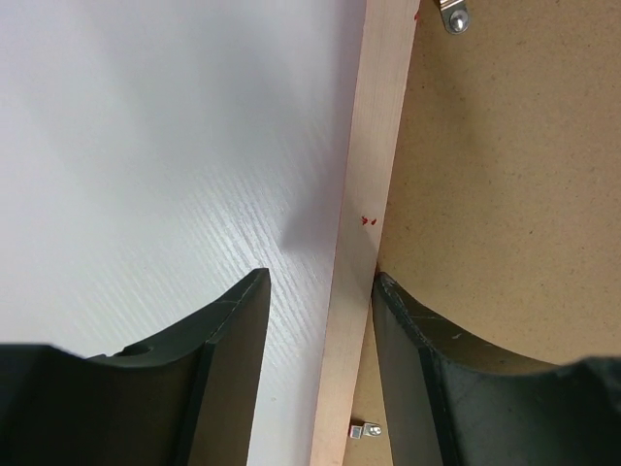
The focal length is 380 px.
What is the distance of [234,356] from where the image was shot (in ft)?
0.312

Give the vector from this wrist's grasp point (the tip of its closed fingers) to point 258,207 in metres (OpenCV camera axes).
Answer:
(-0.024, -0.030, 0.003)

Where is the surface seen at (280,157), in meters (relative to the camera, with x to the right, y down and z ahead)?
(-0.013, -0.029, 0.144)

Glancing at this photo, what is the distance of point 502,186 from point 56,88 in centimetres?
17.5

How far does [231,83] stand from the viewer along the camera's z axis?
0.137m

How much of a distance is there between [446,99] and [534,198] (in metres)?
0.049

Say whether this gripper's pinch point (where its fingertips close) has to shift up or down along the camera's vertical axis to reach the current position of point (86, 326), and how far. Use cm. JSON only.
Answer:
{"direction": "down", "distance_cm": 2.8}

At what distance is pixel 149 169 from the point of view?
15.3 cm

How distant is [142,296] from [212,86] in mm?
102

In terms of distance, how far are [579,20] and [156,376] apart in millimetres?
149

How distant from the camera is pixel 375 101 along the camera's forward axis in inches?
4.85

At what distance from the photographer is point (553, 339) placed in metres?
0.156

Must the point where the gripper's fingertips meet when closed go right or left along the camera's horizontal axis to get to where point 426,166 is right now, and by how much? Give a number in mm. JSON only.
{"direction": "right", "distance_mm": 39}

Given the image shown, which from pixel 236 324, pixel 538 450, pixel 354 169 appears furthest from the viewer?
pixel 354 169

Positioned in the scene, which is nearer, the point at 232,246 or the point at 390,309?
the point at 390,309

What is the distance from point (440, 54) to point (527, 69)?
0.096 feet

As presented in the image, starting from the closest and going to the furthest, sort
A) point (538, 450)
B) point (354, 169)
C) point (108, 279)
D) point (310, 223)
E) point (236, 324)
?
point (538, 450) < point (236, 324) < point (354, 169) < point (310, 223) < point (108, 279)

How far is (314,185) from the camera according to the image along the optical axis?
0.146 meters

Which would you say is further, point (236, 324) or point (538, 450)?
point (236, 324)

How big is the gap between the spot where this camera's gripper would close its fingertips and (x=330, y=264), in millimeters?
12

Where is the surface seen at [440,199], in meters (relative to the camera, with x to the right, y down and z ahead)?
(0.046, -0.013, 0.141)

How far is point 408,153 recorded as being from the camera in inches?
5.33

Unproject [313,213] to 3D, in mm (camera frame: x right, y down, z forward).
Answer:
(-1, -8, 150)

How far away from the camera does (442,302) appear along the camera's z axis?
157mm

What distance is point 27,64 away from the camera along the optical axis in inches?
5.75

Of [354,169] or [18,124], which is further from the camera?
[18,124]

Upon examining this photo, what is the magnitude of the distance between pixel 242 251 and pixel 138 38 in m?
0.089
